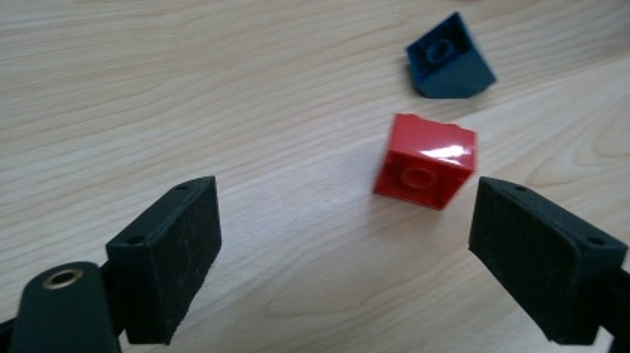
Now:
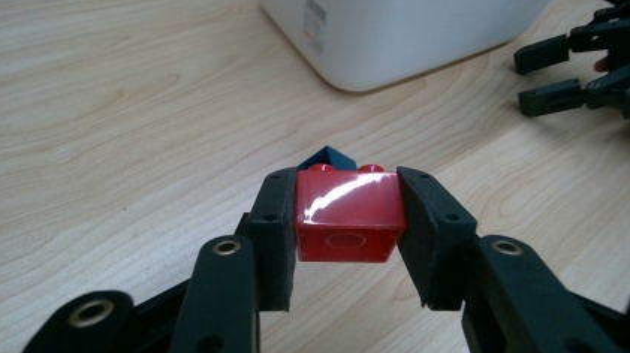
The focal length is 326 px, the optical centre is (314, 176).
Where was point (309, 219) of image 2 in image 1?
moved
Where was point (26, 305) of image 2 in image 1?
[135, 134]
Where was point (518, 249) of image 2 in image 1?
on the gripper
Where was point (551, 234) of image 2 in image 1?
out of view
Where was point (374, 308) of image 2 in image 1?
hidden
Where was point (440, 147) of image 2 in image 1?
[576, 51]
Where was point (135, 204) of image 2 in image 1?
[240, 65]
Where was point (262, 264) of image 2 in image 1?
on the gripper
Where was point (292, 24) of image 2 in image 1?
out of view
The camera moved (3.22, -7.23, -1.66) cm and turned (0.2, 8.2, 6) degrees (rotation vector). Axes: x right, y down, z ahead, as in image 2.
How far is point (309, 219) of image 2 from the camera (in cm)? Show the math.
Same point in image 1: it moved, so can't triangulate
Estimated depth ≈ 8.8 cm
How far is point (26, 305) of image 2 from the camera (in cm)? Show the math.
Same point in image 1: (135, 134)
Lens distortion: small
With the camera's turn undone = (135, 134) rotated by (-0.2, -8.2, -6) degrees = (65, 154)
Shift in y = 154 - 305 = -151 px
Pixels from centre = 154 - 176 = -22 px
Depth = (focal length · move down - pixels from centre · move ahead) / shift = (326 · (-7.23) - (-22) · (-1.66)) / (-151) = (-2356.98 - 36.52) / (-151) = -2393.5 / (-151) = 15.9 cm
